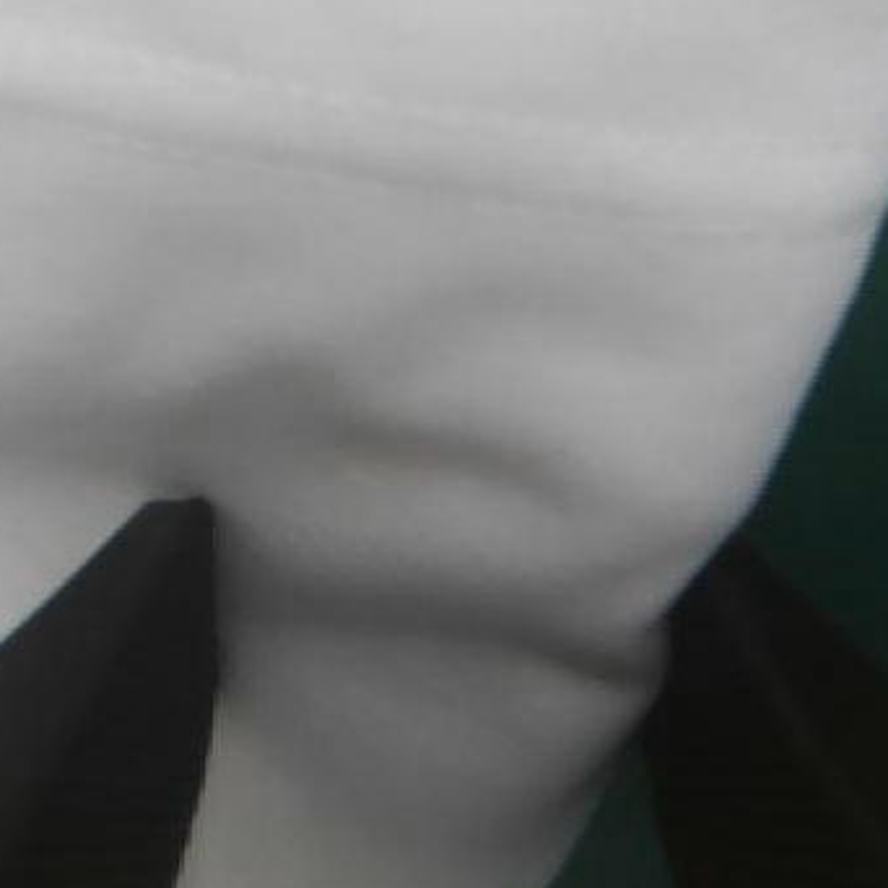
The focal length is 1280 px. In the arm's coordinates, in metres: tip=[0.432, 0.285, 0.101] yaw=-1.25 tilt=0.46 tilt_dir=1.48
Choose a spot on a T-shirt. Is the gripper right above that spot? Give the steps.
T-shirt: at (370, 86)
Spot straight below the gripper: (444, 581)
Error right in the picture ≈ -0.007 m
Error up in the picture ≈ 0.048 m
Picture right, in the arm's axes = (cos(yaw), sin(yaw)) = (cos(-1.25), sin(-1.25)) = (0.315, -0.949)
Picture up, in the arm's axes = (-sin(yaw), cos(yaw)) = (0.949, 0.315)
Move = error right × picture right + error up × picture up = -0.007 × (0.315, -0.949) + 0.048 × (0.949, 0.315) = (0.043, 0.022) m
Target = tip + move = (0.432, 0.285) + (0.043, 0.022) = (0.475, 0.307) m
Distance to move = √(0.043² + 0.022²) = 0.048 m
Lined up (within 0.02 m)? 0.048 ≥ 0.02, so no
